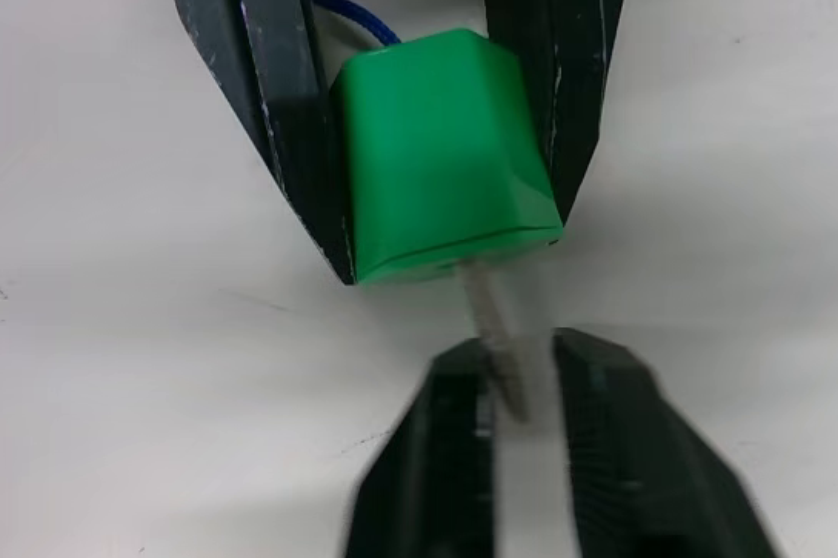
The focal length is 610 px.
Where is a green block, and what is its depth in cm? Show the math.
Position in the image: (445, 163)
Edges: (405, 44), (461, 258)
Span in pixels = sqrt((461 - 405)^2 + (258 - 44)^2) = 221 px
True span: about 2.9 cm
Distance from the camera = focal length * true span / span in pixels = 610 * 2.9 / 221 = 8.0 cm
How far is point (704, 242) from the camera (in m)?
0.104
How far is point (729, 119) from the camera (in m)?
0.104
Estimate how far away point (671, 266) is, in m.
0.104
